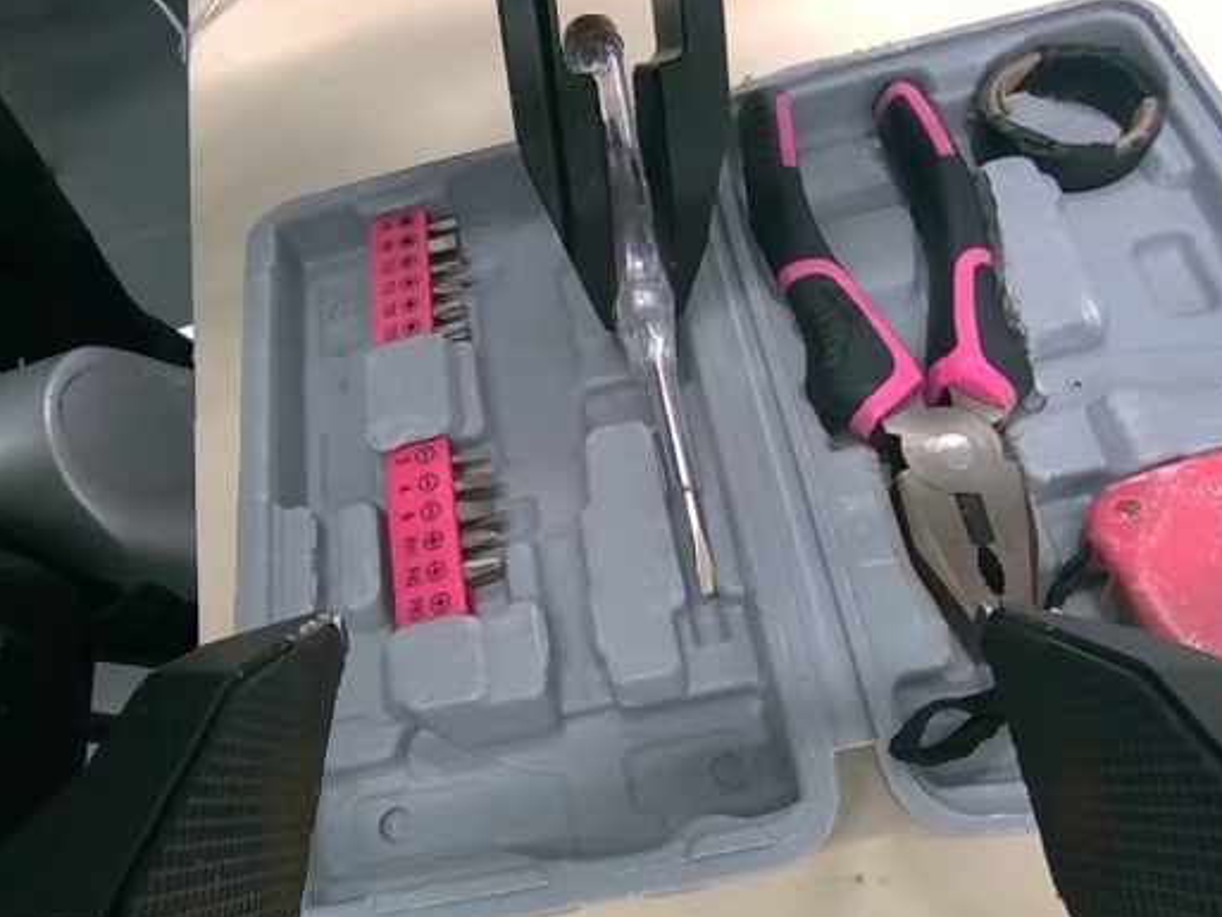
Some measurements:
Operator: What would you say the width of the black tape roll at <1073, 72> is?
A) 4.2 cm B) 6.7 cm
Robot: A
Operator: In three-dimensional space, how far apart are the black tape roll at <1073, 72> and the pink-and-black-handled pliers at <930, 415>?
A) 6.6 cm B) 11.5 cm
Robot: B
